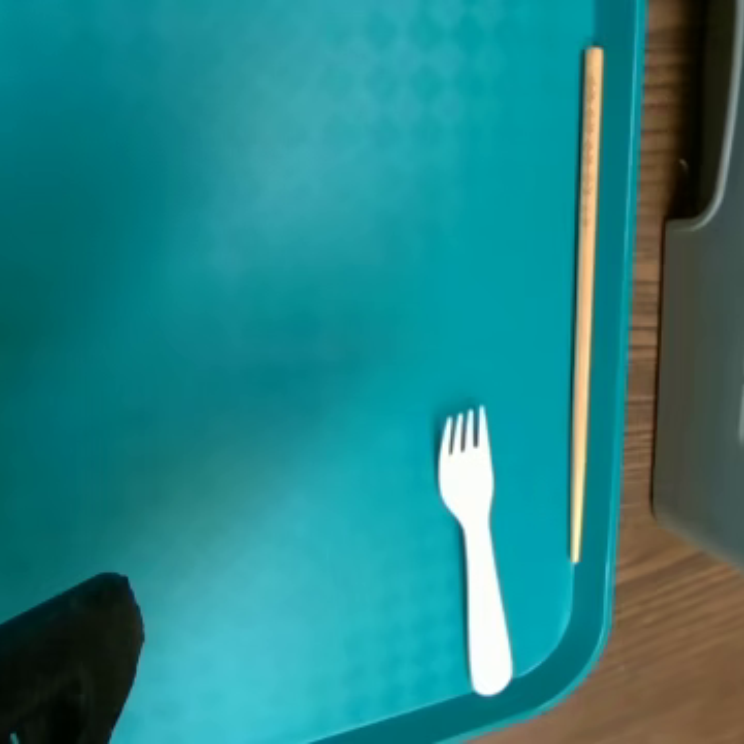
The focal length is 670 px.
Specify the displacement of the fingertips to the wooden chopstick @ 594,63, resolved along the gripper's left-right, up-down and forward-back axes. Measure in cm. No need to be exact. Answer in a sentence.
To bring the fingertips to the wooden chopstick @ 594,63, the gripper must move 6 centimeters right, 7 centimeters up and 23 centimeters forward.
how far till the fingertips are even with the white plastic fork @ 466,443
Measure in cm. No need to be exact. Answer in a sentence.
The forward distance from the fingertips along the gripper's pointing direction to the white plastic fork @ 466,443 is 18 centimeters.
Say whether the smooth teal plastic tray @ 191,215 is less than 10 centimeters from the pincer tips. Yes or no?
No.
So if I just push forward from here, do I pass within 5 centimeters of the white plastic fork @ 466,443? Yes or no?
No.
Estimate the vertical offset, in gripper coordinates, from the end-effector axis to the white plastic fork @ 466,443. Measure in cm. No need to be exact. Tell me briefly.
Shift 9 centimeters down.
